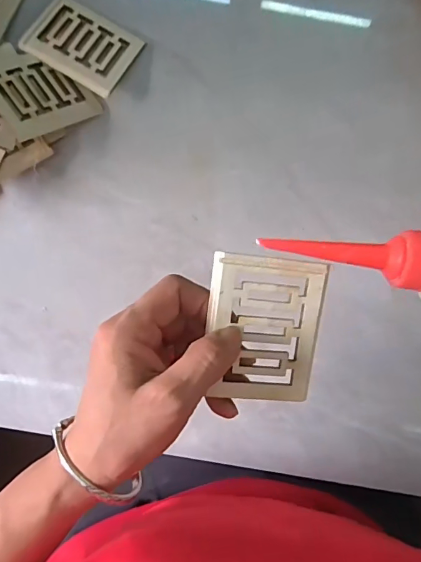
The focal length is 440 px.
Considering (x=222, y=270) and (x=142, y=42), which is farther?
(x=142, y=42)

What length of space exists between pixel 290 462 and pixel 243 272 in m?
0.214

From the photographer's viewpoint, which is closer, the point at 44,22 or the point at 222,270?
the point at 222,270

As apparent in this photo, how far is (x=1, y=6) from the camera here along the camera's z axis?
381 mm

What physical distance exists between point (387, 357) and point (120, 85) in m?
0.329

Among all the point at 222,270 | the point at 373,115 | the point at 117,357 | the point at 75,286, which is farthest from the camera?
the point at 373,115

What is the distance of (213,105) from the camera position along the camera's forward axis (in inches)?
15.85

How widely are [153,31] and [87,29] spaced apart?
55 millimetres

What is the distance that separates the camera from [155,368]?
8.71 inches

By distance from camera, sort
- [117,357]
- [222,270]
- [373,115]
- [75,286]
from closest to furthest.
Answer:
1. [117,357]
2. [222,270]
3. [75,286]
4. [373,115]

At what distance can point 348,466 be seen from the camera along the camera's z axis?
1.255 ft

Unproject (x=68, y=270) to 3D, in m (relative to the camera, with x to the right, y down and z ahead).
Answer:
(-0.121, -0.008, 0.374)

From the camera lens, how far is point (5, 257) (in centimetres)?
36.8

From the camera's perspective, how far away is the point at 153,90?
0.399 meters

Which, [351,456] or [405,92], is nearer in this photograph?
[351,456]

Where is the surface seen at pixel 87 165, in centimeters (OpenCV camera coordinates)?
(-10.5, -9.7, 38.7)

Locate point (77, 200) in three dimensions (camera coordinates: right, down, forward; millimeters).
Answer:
(-114, -67, 383)

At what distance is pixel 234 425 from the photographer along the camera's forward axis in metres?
0.376

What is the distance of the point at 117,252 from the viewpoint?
15.06 inches

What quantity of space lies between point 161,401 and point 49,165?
10.20 inches

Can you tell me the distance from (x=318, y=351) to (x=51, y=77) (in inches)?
12.51

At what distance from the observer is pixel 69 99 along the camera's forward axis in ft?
1.237

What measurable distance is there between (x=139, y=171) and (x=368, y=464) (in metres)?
0.326
